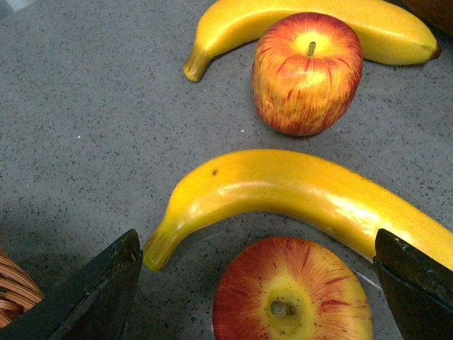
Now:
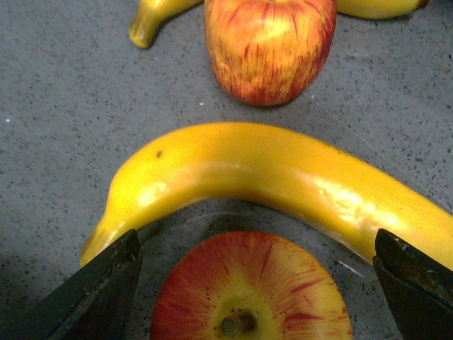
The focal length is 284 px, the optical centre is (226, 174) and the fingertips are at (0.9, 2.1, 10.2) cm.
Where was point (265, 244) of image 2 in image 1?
[305, 247]
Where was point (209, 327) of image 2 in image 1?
[261, 308]
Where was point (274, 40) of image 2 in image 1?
[313, 87]
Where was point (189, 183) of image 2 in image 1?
[238, 198]
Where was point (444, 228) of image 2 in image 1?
[449, 245]
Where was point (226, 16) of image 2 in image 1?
[275, 67]
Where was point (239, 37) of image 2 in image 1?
[285, 83]
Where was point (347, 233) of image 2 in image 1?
[368, 245]
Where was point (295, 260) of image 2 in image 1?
[328, 260]
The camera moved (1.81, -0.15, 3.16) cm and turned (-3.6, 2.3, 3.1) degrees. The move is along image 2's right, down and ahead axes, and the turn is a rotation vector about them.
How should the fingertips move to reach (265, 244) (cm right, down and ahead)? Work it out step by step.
Match in image 1: (305, 247)
Lens distortion: small
With the camera's turn undone = (305, 247) rotated by (3.6, -2.3, -3.1) degrees = (295, 224)
Parallax in x = 295 - 265 = 30 px
Pixels from centre = 295 - 226 = 69 px
Depth = (focal length * move right - pixels from centre * move ahead) / parallax = (284 * 1.81 - 69 * 3.16) / 30 = (514.04 - 218.04) / 30 = 296 / 30 = 9.9 cm
Right of the camera = (x - centre x) * depth / focal length = (265 - 226) * 9.9 / 284 = 1.4 cm
Down from the camera = (y - centre y) * depth / focal length = (244 - 174) * 9.9 / 284 = 2.4 cm
Offset = (right, down, depth) - fingertips = (1.4, 2.4, 9.9) - (0.9, 2.1, 10.2) = (0.5, 0.3, -0.3) cm
Between the fingers? yes
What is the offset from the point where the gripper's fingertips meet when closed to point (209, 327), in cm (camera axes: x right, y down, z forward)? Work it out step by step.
Match in image 1: (261, 308)
Lens distortion: small
With the camera's turn undone = (261, 308) rotated by (3.6, -2.3, -3.1) degrees = (255, 285)
Parallax in x = 255 - 209 = 46 px
Pixels from centre = 255 - 226 = 29 px
Depth = (focal length * move right - pixels from centre * move ahead) / parallax = (284 * 1.81 - 29 * 3.16) / 46 = (514.04 - 91.64) / 46 = 422.4 / 46 = 9.2 cm
Right of the camera = (x - centre x) * depth / focal length = (209 - 226) * 9.2 / 284 = -0.6 cm
Down from the camera = (y - centre y) * depth / focal length = (327 - 174) * 9.2 / 284 = 5.0 cm
Offset = (right, down, depth) - fingertips = (-0.6, 5.0, 9.2) - (0.9, 2.1, 10.2) = (-1.5, 2.9, -1.0) cm
Between the fingers? no
